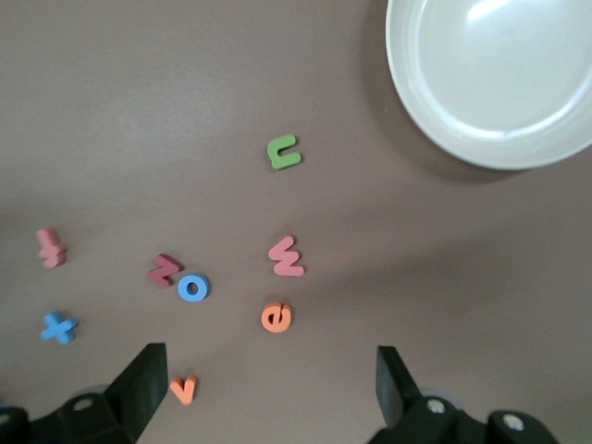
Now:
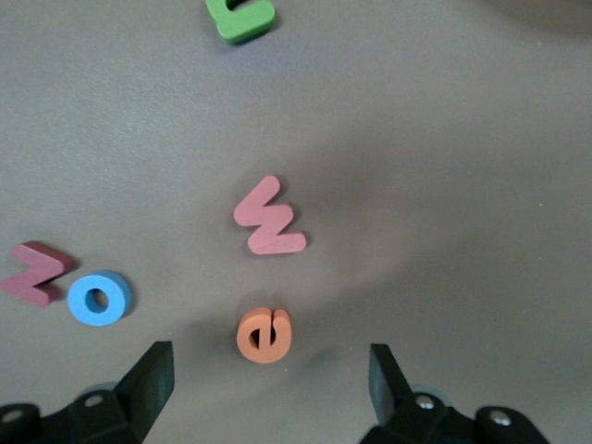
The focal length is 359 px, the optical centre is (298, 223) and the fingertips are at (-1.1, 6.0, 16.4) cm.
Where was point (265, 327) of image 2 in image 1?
[277, 313]
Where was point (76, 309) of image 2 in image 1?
[181, 291]
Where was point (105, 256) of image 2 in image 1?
[198, 265]
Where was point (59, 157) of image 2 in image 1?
[182, 211]
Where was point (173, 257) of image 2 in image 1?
[233, 270]
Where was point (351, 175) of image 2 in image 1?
[331, 238]
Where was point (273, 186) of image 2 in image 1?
[290, 241]
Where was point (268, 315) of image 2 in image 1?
[279, 307]
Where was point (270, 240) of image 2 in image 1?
[285, 268]
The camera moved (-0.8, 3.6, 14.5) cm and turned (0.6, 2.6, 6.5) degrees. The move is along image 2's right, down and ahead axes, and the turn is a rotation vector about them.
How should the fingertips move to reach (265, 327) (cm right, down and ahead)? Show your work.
In image 1: (277, 313)
Lens distortion: small
Without the rotation = (277, 313) rotated by (-0.6, -2.6, -6.5) degrees = (271, 320)
Parallax in y = 320 - 327 = -7 px, too small to triangulate
Depth ~ 16.5 cm
Right of the camera = (x - centre x) * depth / focal length = (265 - 298) * 16.5 / 359 = -1.5 cm
Down from the camera = (y - centre y) * depth / focal length = (327 - 223) * 16.5 / 359 = 4.8 cm
Offset = (right, down, depth) - fingertips = (-1.5, 4.8, 16.5) - (-1.1, 6.0, 16.4) = (-0.4, -1.2, 0.1) cm
Would the fingertips close on that exact spot? maybe
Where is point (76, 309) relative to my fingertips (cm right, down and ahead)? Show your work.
In image 1: (181, 291)
Lens distortion: small
Without the rotation = (181, 291) rotated by (-0.6, -2.6, -6.5) degrees = (171, 310)
Parallax in x = 171 - 76 = 95 px
Pixels from centre = 171 - 298 = -127 px
Depth = (focal length * move right - pixels from centre * move ahead) / parallax = (359 * (-0.8) - (-127) * 14.5) / 95 = (-287.2 - (-1841.5)) / 95 = 1554.3 / 95 = 16.4 cm
Right of the camera ~ -10.3 cm
Down from the camera ~ 4.0 cm
Offset = (right, down, depth) - fingertips = (-10.3, 4.0, 16.4) - (-1.1, 6.0, 16.4) = (-9.2, -2.0, 0.0) cm
Would the fingertips close on that exact spot? no
